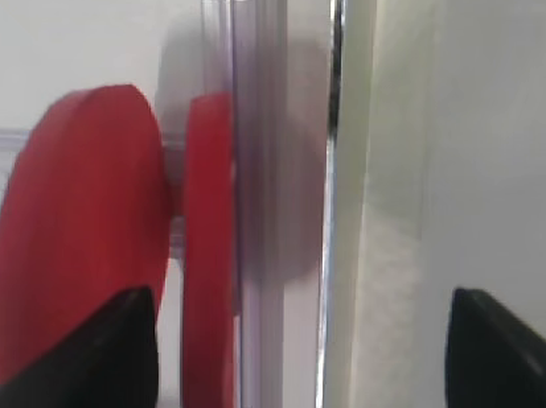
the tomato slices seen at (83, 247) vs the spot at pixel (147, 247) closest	the tomato slices seen at (83, 247)
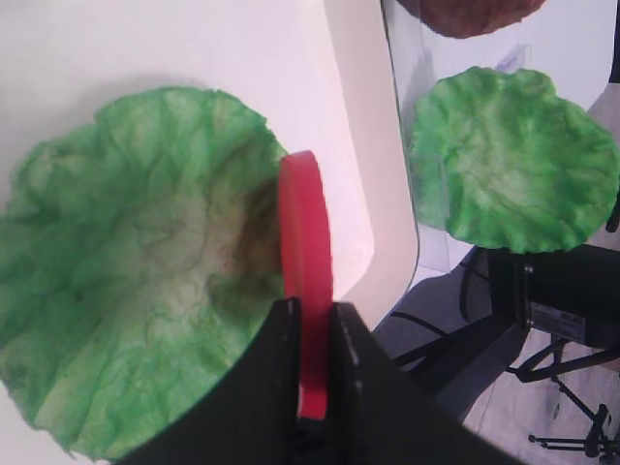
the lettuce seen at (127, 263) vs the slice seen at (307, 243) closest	the slice
